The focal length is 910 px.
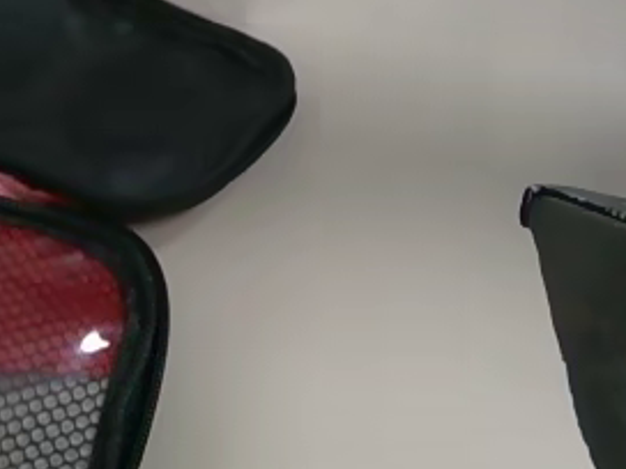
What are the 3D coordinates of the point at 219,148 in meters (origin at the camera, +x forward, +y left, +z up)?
(0.292, 0.030, 0.028)

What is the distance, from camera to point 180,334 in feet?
0.833

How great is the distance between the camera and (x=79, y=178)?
26.9cm

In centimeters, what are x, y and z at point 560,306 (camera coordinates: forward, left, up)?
(10.4, -2.6, -0.7)

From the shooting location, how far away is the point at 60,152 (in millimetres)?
281

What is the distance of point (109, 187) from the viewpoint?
269 mm

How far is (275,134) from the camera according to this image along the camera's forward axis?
30.3cm

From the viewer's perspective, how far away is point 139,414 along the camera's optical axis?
22.7 centimetres

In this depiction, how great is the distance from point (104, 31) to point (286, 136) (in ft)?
0.297

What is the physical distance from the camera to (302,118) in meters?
0.320

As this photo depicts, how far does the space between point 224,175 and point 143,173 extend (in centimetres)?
2.5

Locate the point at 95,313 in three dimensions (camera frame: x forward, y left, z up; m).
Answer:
(0.250, 0.060, -0.022)

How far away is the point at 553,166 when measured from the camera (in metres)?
0.307

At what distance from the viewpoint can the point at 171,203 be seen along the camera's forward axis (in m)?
0.272
